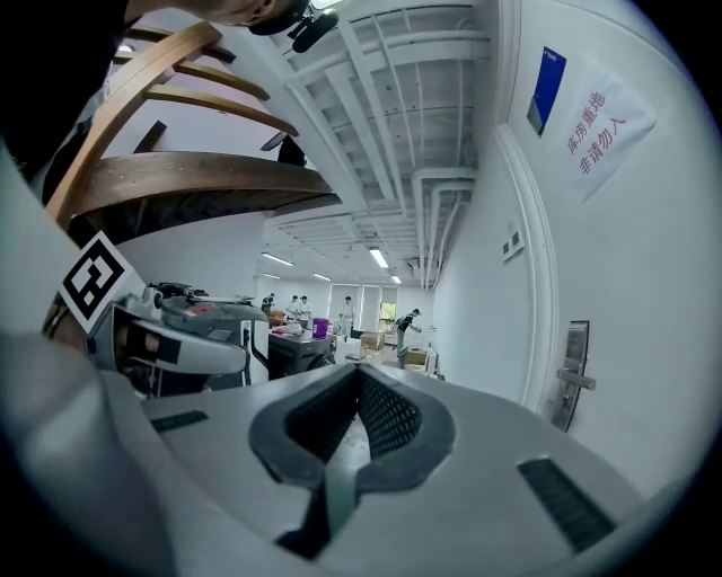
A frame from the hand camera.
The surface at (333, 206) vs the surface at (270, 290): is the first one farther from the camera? no
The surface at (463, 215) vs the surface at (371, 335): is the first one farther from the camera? no
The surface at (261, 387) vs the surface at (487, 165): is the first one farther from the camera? no
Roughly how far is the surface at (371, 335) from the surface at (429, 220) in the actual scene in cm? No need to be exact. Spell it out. three hundred thirty-nine centimetres
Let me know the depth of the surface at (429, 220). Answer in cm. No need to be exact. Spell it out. one hundred eighty-two centimetres
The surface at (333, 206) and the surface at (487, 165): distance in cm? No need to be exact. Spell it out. one hundred sixty-one centimetres
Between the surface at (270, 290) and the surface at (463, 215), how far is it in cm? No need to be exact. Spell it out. four hundred sixty-one centimetres
